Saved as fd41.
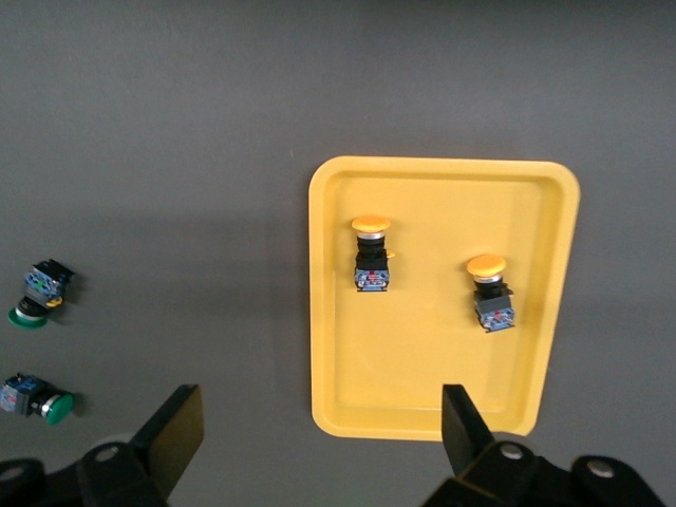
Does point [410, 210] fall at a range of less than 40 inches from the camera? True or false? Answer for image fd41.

true

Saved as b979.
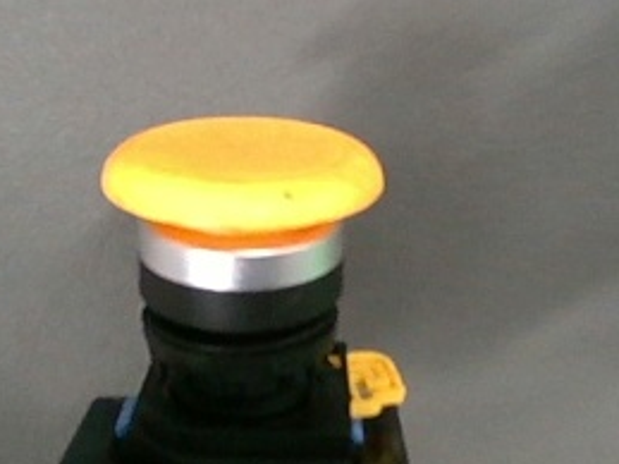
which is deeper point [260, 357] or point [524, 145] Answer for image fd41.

I think point [260, 357].

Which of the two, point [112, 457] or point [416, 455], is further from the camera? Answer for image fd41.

Point [416, 455] is the farther one.

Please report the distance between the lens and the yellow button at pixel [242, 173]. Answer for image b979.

Its depth is about 5.0 inches.

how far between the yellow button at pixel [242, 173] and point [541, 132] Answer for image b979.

roughly 3.5 inches

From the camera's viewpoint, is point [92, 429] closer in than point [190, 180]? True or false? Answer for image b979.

false

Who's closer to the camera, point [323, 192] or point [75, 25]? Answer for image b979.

That would be point [323, 192].

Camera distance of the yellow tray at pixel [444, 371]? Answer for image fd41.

Estimated at 19.5 inches.

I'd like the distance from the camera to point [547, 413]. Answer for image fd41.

20.0 inches, roughly.

